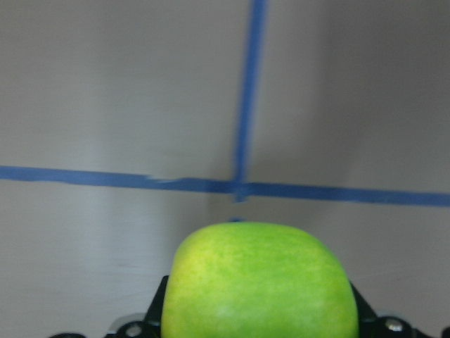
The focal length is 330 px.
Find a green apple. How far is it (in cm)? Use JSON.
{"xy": [246, 279], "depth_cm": 12.3}
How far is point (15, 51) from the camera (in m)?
0.216
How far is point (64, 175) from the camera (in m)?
0.233
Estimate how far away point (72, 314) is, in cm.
25.5
